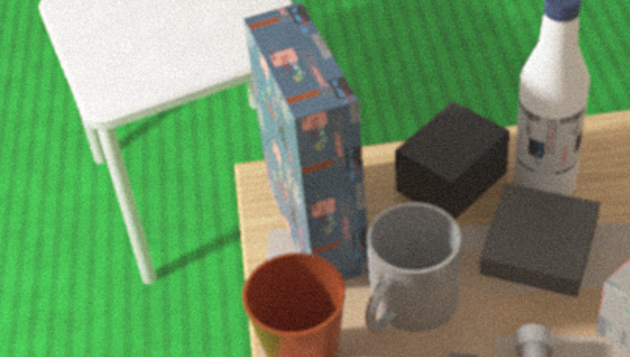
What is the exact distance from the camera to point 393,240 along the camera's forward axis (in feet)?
3.354

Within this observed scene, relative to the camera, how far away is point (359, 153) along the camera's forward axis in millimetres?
930

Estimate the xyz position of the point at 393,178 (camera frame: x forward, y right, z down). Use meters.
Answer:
(1.134, 0.081, 0.000)

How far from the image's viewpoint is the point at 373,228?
3.217ft

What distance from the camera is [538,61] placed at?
3.250 ft

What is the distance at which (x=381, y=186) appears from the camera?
1128mm

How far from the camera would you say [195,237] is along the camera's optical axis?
2238mm

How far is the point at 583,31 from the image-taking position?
258.7 cm

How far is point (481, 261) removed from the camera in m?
1.025

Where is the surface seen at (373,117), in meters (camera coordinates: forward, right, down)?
(2.444, 0.129, -0.136)

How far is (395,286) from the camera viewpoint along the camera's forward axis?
95.9 centimetres
